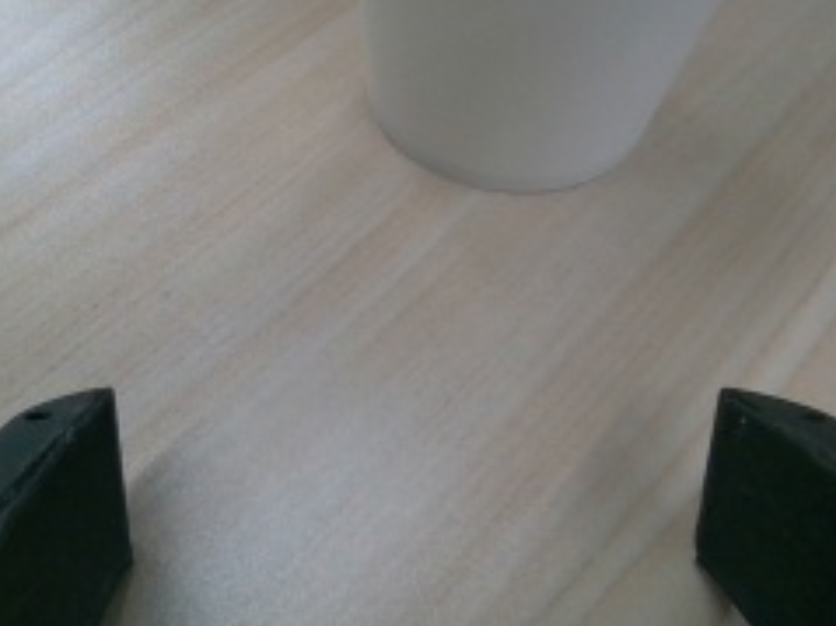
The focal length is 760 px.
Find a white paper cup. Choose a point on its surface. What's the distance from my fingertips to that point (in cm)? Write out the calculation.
Where the fingertips would meet: pixel (404, 435), depth ≈ 11.4 cm
White paper cup: pixel (526, 54), depth ≈ 11.0 cm
Ahead = object depth - fingertip depth = 11.0 - 11.4 = -0.4 cm
Right of the fingertips ≈ 1.7 cm
Down from the fingertips ≈ -5.5 cm
Total distance = √(ahead² + right² + down²) = √((-0.4)² + 1.7² + (-5.5)²) = 5.8 cm
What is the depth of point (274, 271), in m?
0.13
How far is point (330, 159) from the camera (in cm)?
14.1
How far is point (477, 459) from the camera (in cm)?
10.9
